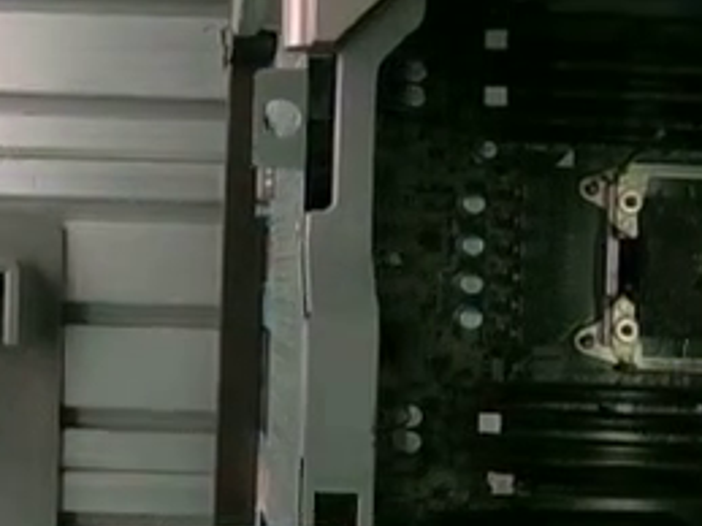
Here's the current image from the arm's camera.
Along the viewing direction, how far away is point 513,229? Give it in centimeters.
Looks like 40.4 centimeters.

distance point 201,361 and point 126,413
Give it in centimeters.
Just about 3.5 centimeters.

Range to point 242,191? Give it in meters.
The camera is 0.392 meters from point 242,191.

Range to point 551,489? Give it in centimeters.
40.4 centimeters, roughly.

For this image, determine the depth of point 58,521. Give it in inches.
Roughly 15.7 inches.

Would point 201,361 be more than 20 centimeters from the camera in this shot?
yes

